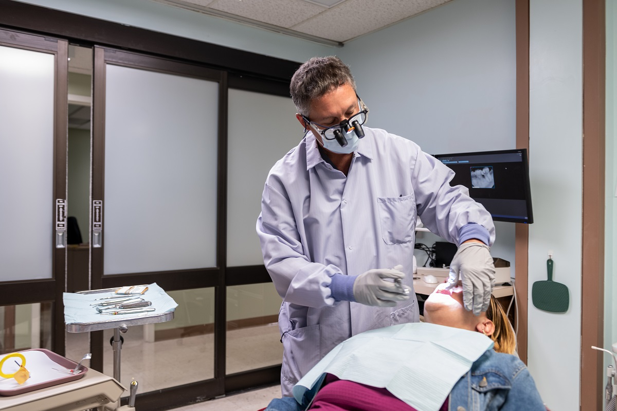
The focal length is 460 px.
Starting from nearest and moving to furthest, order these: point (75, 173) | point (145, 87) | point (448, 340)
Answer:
point (448, 340), point (145, 87), point (75, 173)

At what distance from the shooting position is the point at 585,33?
2244 millimetres

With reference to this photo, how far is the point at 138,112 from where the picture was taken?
2902 mm

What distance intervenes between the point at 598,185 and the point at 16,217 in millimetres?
3026

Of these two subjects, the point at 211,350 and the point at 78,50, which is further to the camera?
the point at 211,350

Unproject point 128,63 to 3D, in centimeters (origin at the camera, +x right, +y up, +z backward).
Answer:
(-111, 87, -284)

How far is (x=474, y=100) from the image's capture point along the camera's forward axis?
2.85m

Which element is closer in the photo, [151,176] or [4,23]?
[4,23]

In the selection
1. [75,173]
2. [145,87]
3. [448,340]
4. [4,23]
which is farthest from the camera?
[75,173]

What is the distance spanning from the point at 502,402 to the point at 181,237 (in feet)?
7.84

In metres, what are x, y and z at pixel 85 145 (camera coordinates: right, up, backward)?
(-3.01, 0.81, -6.22)

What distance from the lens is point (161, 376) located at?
3062 millimetres

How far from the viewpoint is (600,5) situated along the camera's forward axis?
2.21 metres

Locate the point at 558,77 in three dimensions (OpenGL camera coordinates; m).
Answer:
(1.27, 0.65, -2.34)

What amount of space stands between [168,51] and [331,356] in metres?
2.38

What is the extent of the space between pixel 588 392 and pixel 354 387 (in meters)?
1.79

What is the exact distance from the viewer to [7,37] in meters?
2.50

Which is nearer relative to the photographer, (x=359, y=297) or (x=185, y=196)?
(x=359, y=297)

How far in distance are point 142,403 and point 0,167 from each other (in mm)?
1608

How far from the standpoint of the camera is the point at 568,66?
90.8 inches

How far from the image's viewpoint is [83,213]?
6.13 m

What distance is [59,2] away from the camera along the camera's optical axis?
2650 millimetres

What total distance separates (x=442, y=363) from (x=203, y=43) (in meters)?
2.63
